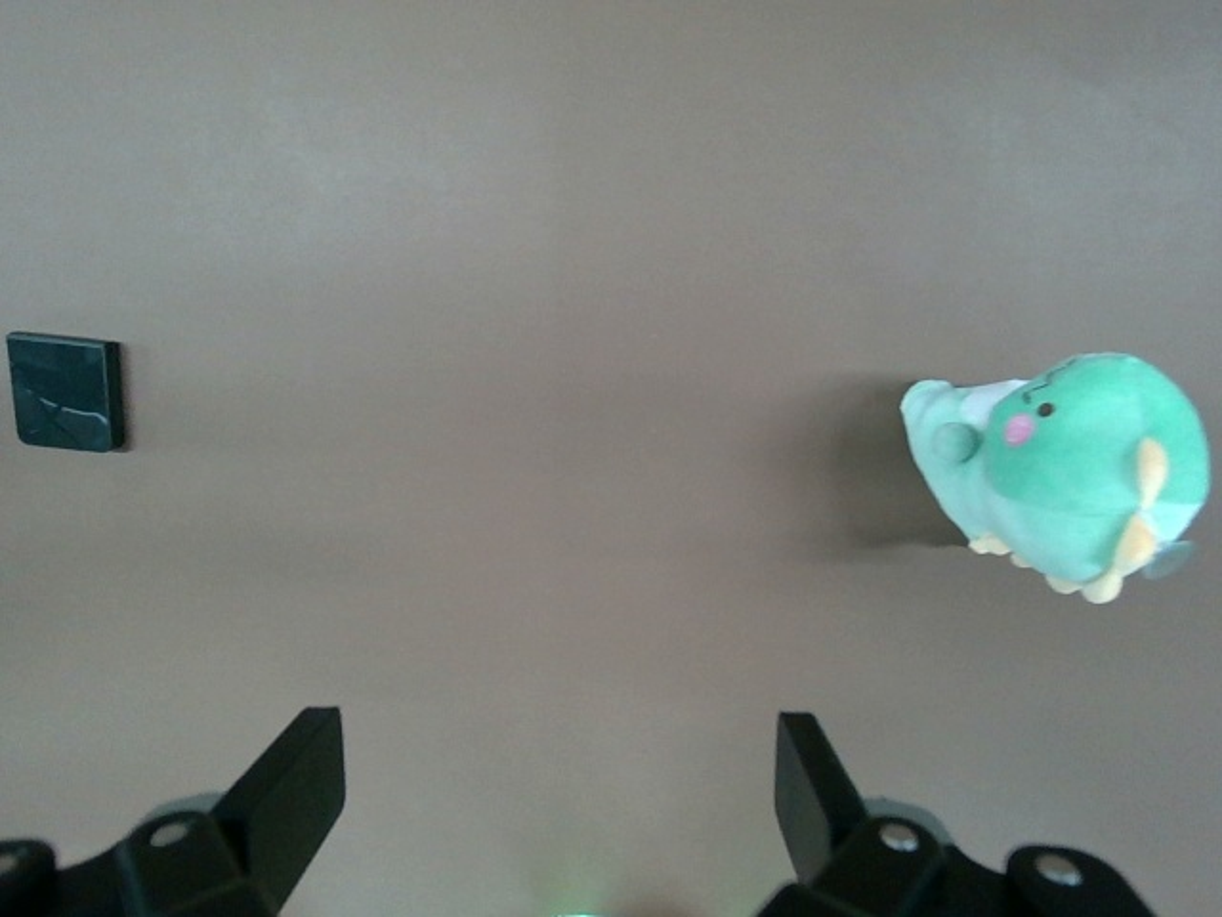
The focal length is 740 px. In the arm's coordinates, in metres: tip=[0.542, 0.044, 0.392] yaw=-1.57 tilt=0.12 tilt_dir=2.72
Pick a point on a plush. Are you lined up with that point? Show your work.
Plush: at (1070, 470)
Where the gripper would land: (621, 423)
Offset right in the picture ≈ 0.235 m
Offset up in the picture ≈ 0.003 m
Picture right, in the arm's axes = (cos(yaw), sin(yaw)) = (cos(-1.57), sin(-1.57)) = (0.001, -1.000)
Picture up, in the arm's axes = (-sin(yaw), cos(yaw)) = (1.000, 0.001)
Move = offset right * picture right + offset up * picture up = 0.235 * (0.001, -1.000) + 0.003 * (1.000, 0.001) = (0.003, -0.235) m
New position = tip + move = (0.542, 0.044) + (0.003, -0.235) = (0.545, -0.191) m
Distance to move = sqrt(0.003^2 + (-0.235)^2) = 0.235 m
Lined up (within 0.02 m)? 0.235 >= 0.02, so no
